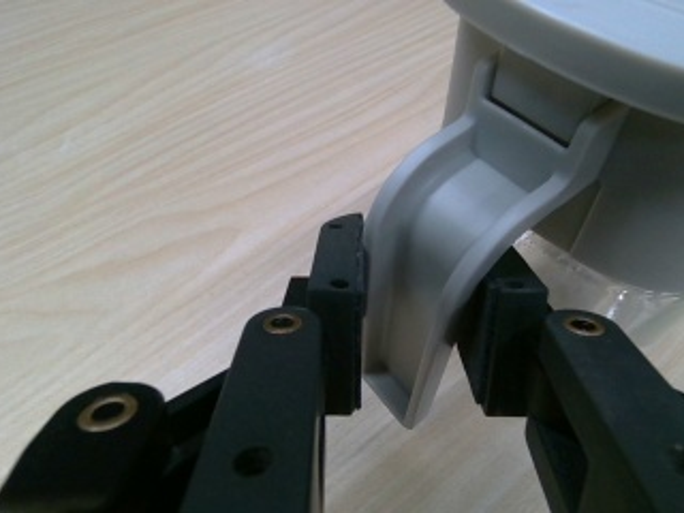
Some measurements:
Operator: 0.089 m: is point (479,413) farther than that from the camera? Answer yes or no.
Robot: yes
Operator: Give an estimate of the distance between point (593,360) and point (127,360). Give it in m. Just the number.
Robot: 0.147
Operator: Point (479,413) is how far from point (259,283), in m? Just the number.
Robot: 0.090
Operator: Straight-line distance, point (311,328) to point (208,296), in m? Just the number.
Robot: 0.108
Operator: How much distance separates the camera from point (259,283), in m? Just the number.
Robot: 0.175
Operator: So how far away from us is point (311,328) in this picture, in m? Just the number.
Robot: 0.075
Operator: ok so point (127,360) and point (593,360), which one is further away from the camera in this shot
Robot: point (127,360)
